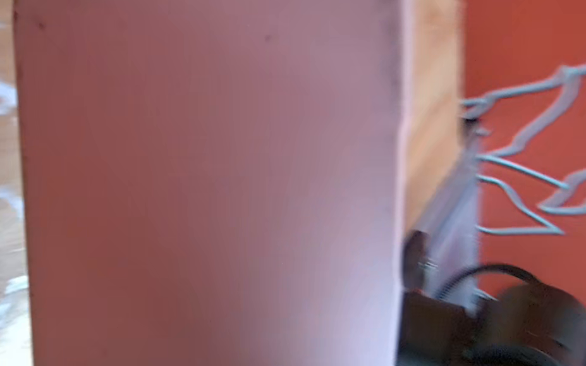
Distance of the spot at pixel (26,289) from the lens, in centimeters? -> I'd say 13.0 cm.
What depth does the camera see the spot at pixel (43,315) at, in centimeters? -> Estimated at 6.3 cm.
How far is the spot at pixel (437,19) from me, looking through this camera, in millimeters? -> 436 mm or so.
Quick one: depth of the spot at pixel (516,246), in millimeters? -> 668 mm or so.
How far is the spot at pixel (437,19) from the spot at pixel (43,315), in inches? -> Around 17.1 in, point to point.
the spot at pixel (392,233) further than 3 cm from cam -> yes
